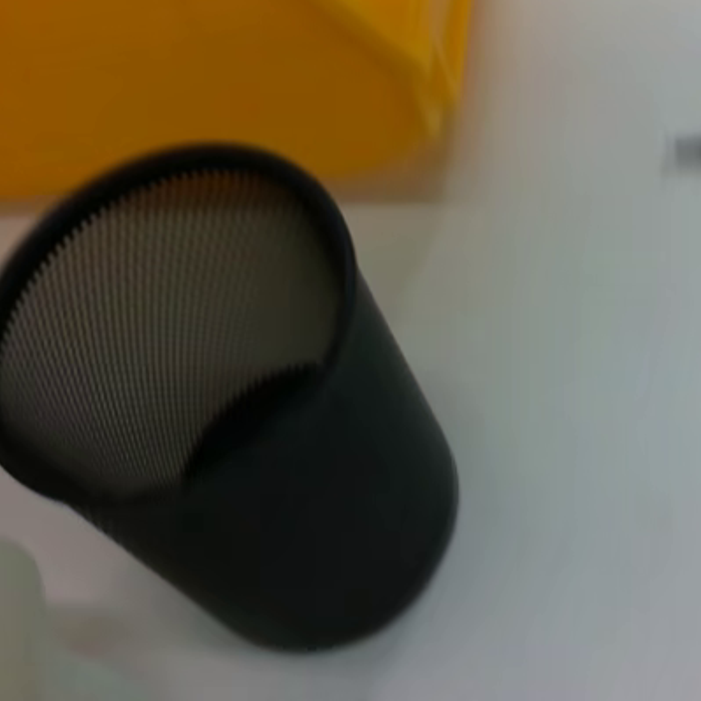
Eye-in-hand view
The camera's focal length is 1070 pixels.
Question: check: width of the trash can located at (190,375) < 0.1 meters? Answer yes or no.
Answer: Yes.

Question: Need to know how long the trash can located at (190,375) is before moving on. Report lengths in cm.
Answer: Approx. 12.8 centimeters.

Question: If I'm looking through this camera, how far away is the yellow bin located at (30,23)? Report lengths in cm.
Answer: Approx. 29.5 centimeters.

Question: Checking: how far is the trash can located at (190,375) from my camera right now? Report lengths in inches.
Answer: Approx. 11.1 inches.

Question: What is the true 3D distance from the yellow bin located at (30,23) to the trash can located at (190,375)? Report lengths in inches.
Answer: Approx. 4.2 inches.

